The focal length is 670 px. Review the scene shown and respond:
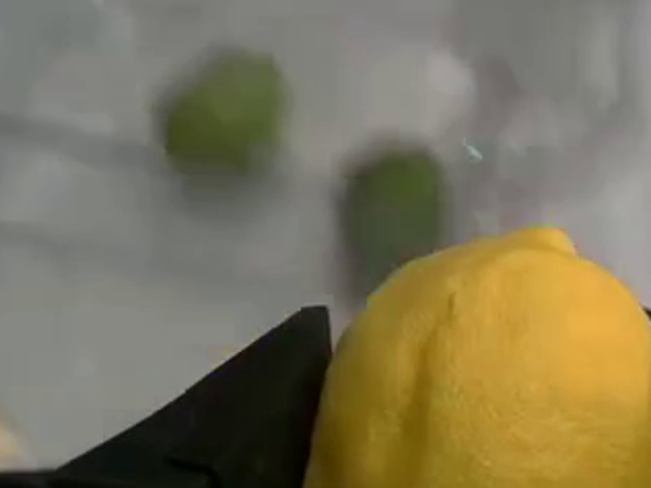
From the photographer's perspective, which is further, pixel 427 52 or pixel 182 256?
pixel 427 52

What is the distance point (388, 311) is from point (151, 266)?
0.689ft

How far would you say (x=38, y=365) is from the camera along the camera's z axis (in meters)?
0.26

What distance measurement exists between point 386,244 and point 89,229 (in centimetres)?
12.6

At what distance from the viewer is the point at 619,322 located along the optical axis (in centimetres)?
7.8

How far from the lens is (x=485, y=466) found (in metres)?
0.07

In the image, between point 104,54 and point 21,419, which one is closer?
point 21,419

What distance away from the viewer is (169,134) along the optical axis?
275 millimetres

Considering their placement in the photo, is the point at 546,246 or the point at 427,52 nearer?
the point at 546,246

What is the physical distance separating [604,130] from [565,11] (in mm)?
90

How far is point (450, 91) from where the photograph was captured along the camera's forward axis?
330 mm

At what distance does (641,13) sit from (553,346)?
1.169 feet

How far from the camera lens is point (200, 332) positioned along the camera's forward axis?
10.41 inches

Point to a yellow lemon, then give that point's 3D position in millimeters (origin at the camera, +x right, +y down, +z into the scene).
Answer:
(493, 404), at (18, 17, 71)

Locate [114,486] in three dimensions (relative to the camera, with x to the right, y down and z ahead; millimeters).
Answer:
(-14, 16, 46)

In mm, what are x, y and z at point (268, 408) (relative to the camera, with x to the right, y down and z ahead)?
(-6, 18, 74)

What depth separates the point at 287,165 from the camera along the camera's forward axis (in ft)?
1.01

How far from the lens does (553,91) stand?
32.9 centimetres
